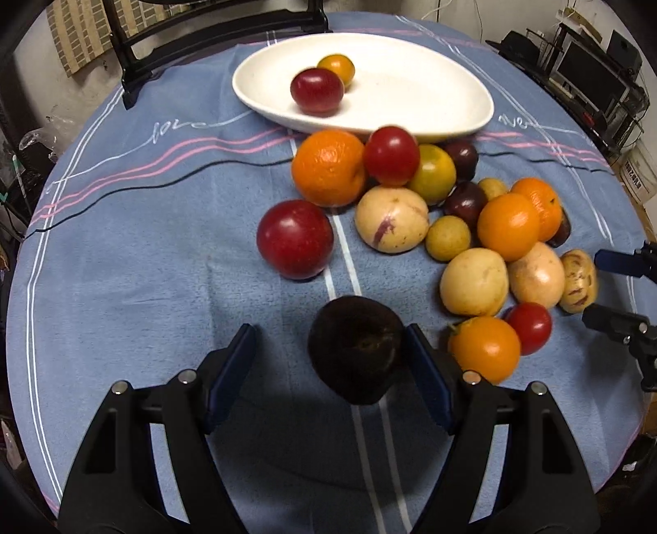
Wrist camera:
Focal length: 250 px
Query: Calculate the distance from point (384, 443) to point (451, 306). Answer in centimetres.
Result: 7.4
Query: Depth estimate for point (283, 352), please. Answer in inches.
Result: 4.5
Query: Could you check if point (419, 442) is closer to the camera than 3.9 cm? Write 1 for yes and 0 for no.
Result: 0
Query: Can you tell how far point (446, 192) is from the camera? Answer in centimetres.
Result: 13.7
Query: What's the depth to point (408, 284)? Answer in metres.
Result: 0.132
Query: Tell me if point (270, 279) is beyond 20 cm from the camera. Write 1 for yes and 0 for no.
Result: 0
